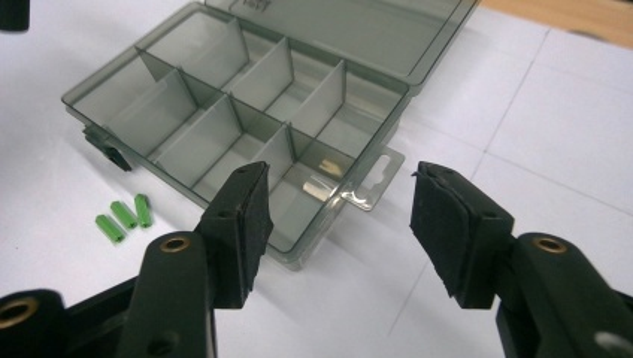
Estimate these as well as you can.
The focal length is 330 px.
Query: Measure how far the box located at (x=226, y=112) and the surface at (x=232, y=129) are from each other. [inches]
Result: 0.6
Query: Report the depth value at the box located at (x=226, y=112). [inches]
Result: 8.5
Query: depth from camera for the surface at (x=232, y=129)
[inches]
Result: 9.0
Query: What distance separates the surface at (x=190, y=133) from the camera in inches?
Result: 7.7
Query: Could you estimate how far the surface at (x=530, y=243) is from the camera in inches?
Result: 2.7
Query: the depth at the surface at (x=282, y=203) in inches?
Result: 8.3
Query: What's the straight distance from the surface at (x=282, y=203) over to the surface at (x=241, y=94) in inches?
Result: 3.1
